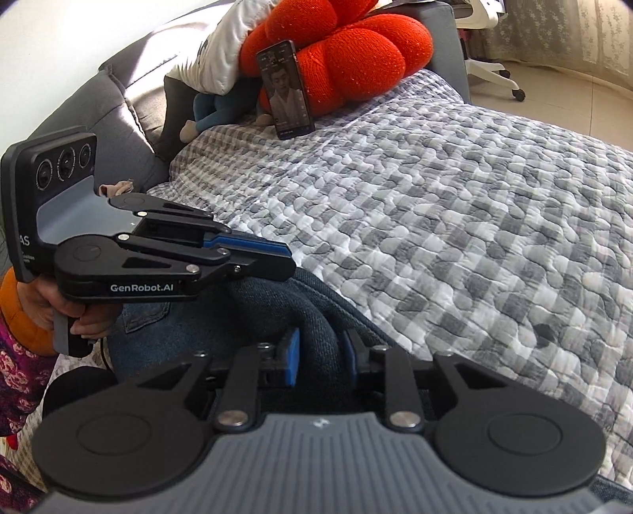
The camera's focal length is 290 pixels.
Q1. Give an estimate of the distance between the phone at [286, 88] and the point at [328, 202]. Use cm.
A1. Around 24.8cm

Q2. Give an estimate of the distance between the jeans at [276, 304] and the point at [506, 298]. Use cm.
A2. Around 14.2cm

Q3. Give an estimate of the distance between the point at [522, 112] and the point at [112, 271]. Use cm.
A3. Around 136.2cm

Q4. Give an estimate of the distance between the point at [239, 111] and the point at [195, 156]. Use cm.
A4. Around 15.5cm

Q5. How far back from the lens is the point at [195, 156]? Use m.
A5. Around 0.614m

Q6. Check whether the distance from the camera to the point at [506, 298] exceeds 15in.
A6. No

